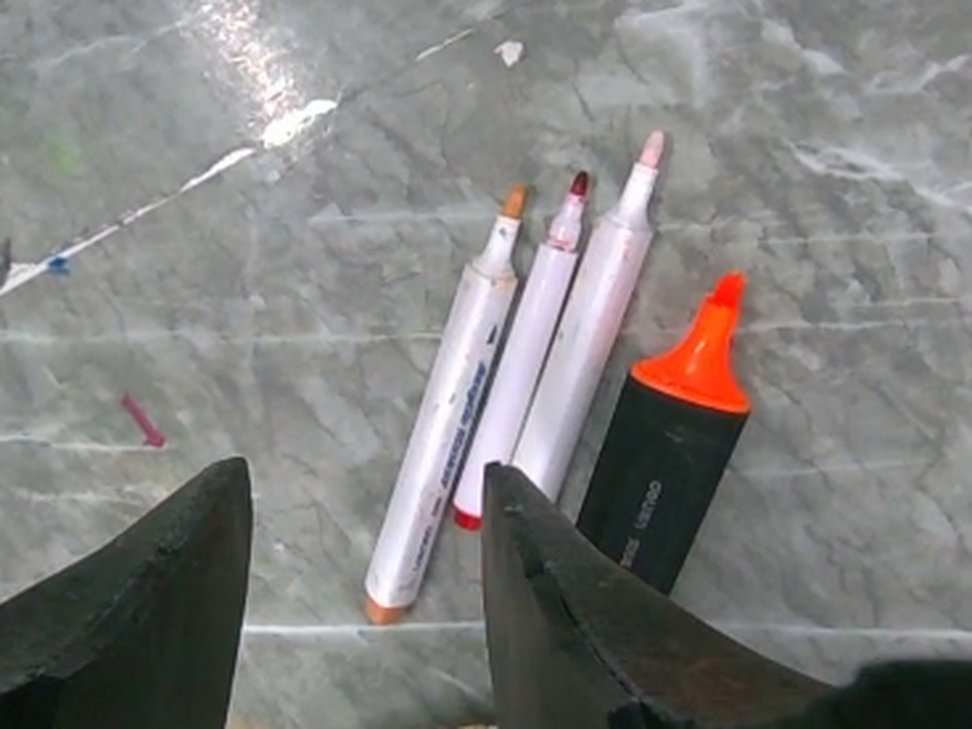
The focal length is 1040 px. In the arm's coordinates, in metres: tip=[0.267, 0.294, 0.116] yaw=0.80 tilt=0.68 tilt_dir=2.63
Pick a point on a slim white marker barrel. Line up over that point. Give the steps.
Slim white marker barrel: pixel (463, 365)
Spot straight below the gripper: (462, 352)
Error right in the image ≈ 0.000 m
Error up in the image ≈ -0.003 m
Image right, in the arm's axes = (cos(yaw), sin(yaw)) = (cos(0.80), sin(0.80)) = (0.697, 0.717)
Image up, in the arm's axes = (-sin(yaw), cos(yaw)) = (-0.717, 0.697)
Move = error right × image right + error up × image up = 0.000 × (0.697, 0.717) + (-0.003) × (-0.717, 0.697) = (0.002, -0.002) m
Goal = tip + move = (0.267, 0.294) + (0.002, -0.002) = (0.269, 0.292) m
Distance to move = √(0.002² + (-0.002)²) = 0.003 m
Already lined up (within 0.02 m)? 0.003 < 0.02, so yes
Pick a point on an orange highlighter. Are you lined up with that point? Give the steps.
Orange highlighter: pixel (680, 416)
Spot straight below the gripper: (462, 352)
Error right in the image ≈ 0.049 m
Error up in the image ≈ -0.010 m
Image right, in the arm's axes = (cos(yaw), sin(yaw)) = (cos(0.80), sin(0.80)) = (0.697, 0.717)
Image up, in the arm's axes = (-sin(yaw), cos(yaw)) = (-0.717, 0.697)
Move = error right × image right + error up × image up = 0.049 × (0.697, 0.717) + (-0.010) × (-0.717, 0.697) = (0.041, 0.028) m
Goal = tip + move = (0.267, 0.294) + (0.041, 0.028) = (0.308, 0.322) m
Distance to move = √(0.041² + 0.028²) = 0.050 m
Lined up (within 0.02 m)? 0.050 ≥ 0.02, so no
